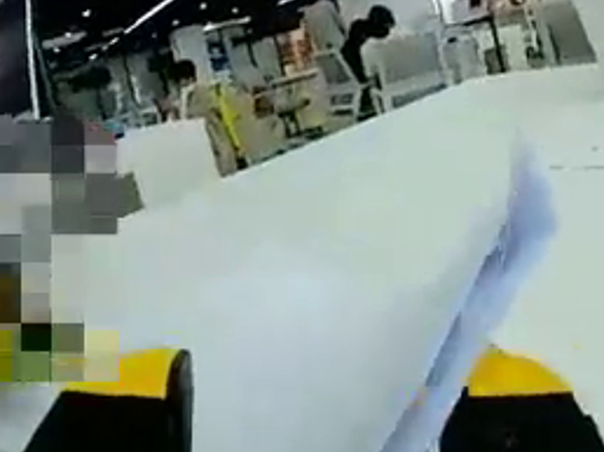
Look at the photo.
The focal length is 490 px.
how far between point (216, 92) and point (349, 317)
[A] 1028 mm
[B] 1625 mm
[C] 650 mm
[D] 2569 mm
D
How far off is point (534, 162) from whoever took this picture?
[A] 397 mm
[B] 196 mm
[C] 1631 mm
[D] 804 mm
A
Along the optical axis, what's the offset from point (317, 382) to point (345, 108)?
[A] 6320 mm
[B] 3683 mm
B
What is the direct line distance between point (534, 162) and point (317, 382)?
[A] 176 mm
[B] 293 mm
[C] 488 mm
B
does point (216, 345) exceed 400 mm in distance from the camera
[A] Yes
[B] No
B
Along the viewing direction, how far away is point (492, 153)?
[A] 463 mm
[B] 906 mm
A
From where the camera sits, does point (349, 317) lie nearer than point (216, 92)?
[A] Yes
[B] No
A
